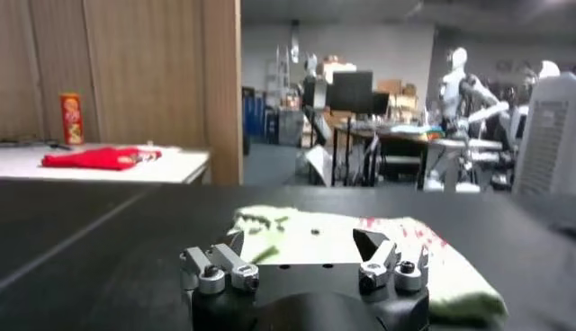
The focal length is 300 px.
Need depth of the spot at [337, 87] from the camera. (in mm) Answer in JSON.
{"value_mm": 2403}

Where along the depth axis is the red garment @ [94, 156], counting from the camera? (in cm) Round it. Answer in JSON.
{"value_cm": 90}

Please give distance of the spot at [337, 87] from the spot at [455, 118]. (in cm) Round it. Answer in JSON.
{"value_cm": 117}

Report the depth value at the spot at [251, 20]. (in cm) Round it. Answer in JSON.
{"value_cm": 740}

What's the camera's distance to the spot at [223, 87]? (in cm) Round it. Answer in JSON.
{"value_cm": 122}

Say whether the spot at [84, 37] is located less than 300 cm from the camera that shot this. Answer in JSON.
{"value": true}

